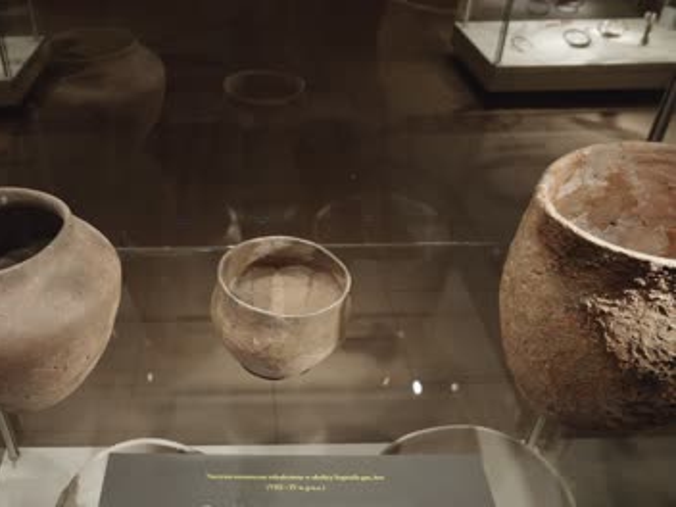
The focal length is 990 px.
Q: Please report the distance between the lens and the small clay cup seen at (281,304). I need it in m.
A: 1.06 m
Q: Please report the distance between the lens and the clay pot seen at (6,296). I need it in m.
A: 0.82 m
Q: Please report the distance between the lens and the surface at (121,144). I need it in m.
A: 1.22 m
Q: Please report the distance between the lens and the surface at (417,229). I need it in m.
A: 1.33 m
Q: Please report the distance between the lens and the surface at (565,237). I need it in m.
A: 0.79 m
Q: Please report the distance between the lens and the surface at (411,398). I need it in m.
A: 1.21 m
